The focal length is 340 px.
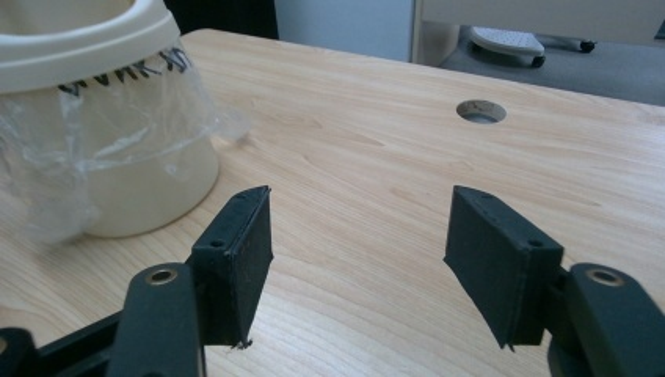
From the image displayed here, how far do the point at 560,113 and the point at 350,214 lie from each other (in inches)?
9.89

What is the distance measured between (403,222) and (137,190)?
0.629 ft

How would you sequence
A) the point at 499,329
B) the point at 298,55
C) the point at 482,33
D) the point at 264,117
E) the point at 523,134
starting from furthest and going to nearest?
the point at 482,33 → the point at 298,55 → the point at 264,117 → the point at 523,134 → the point at 499,329

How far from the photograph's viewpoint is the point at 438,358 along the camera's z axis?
18.1cm

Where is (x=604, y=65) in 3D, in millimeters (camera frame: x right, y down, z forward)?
(1336, -602, 1657)

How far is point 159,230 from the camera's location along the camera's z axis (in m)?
0.268

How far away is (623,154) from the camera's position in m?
0.290

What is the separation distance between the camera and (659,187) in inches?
10.18

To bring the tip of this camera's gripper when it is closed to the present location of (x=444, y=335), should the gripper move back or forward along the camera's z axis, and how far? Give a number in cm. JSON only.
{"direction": "forward", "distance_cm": 7.8}

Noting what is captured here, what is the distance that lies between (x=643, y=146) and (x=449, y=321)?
25.3 cm

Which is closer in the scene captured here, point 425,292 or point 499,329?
point 499,329

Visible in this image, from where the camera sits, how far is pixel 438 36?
1.656 metres

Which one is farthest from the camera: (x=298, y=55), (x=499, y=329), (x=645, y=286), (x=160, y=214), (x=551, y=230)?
(x=298, y=55)

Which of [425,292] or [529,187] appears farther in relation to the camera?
[529,187]

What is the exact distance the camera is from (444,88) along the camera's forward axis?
40.3 centimetres

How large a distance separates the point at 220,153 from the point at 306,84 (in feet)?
0.535

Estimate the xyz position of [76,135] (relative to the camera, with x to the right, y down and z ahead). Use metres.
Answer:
(-0.150, -0.031, 0.198)

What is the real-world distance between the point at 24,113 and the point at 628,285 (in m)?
0.262

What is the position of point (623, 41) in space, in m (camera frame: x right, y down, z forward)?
(0.951, -0.478, 1.106)

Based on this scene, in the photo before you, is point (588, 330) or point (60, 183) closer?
point (588, 330)

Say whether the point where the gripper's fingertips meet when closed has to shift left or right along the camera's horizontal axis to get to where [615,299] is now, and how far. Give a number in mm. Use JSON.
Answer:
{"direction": "right", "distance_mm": 41}

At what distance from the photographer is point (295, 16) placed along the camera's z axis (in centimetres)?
176.3

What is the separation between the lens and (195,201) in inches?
11.02

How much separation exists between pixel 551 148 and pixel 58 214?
1.298 feet

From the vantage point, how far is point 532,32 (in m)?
1.232

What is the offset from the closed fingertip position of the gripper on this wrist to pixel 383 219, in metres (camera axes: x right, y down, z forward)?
(0.030, 0.017, 0.146)

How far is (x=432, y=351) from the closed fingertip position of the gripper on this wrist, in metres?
0.118
